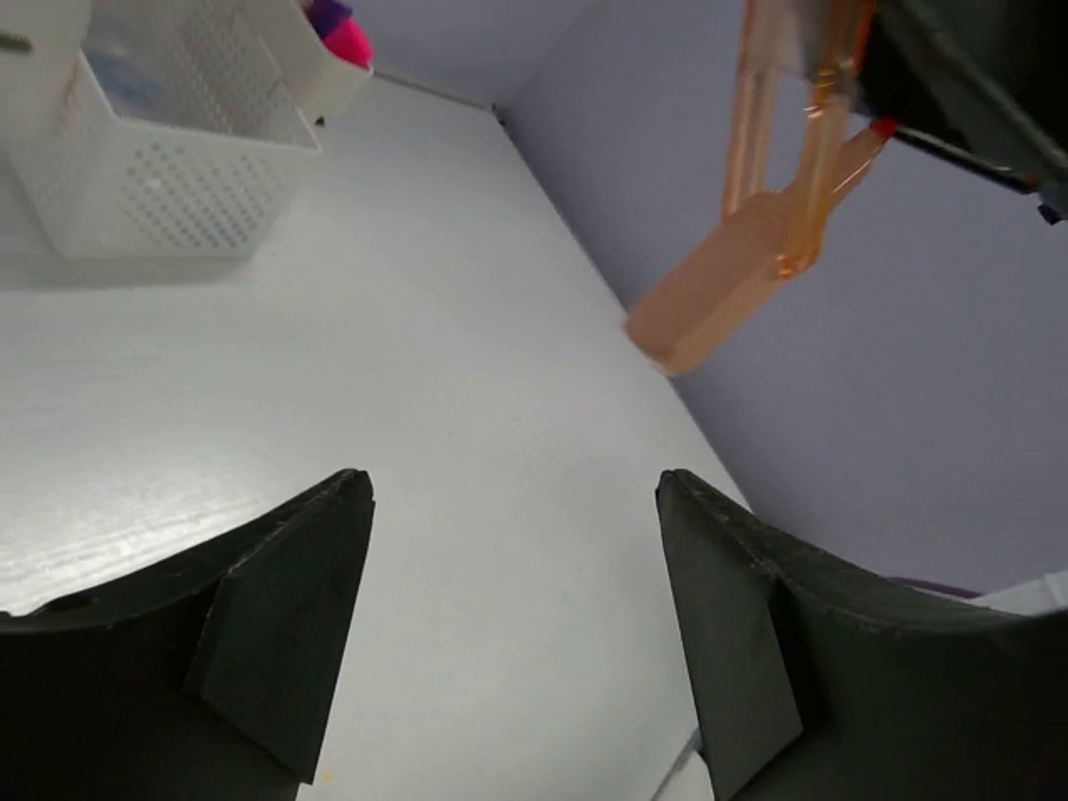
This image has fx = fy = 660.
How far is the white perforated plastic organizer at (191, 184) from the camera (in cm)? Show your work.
Real span ≈ 12.7 cm
Opposite edges: (75, 74), (273, 222)
Apparent span = √((273 − 75)² + (222 − 74)²) = 247 px
Depth = focal length × real span / apparent span = 660 × 12.7 / 247 = 33.9 cm
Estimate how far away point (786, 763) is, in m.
0.078
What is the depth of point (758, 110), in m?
0.130
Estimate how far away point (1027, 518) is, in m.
0.672
